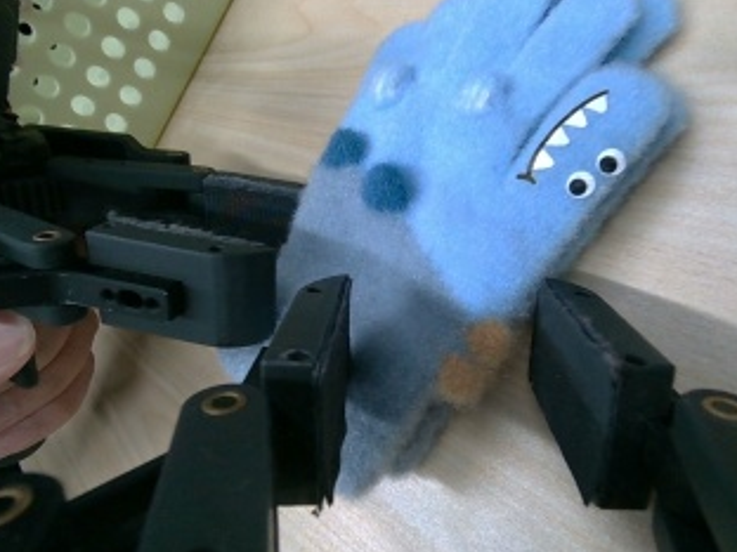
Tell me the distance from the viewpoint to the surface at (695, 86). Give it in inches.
4.2 in.
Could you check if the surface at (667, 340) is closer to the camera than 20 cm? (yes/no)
Yes.
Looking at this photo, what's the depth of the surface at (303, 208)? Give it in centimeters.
14.0 cm.
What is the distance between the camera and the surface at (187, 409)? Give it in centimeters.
6.6 cm.
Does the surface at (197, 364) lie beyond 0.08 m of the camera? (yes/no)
Yes.
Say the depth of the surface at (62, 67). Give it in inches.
8.9 in.
